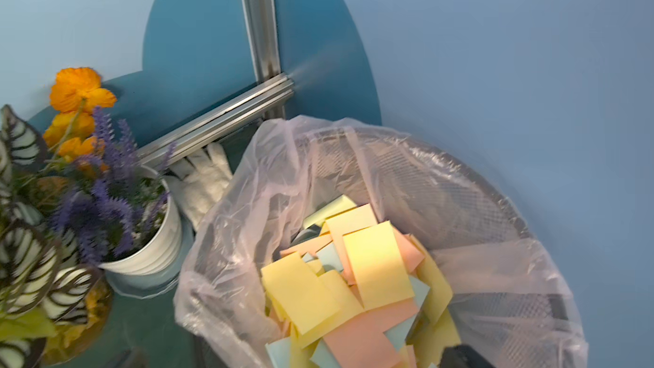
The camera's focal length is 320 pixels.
> For a two-finger grasp, how wide is the yellow sticky note at column 373, row 254? Answer in a sentence.
Width-wise, the yellow sticky note at column 373, row 254 comes in at 0.047 m.
> Q: distance between the pink sticky note at column 361, row 348 and the white pot at column 156, row 255? Answer in a sentence.
Measured point to point, the pink sticky note at column 361, row 348 and the white pot at column 156, row 255 are 0.272 m apart.
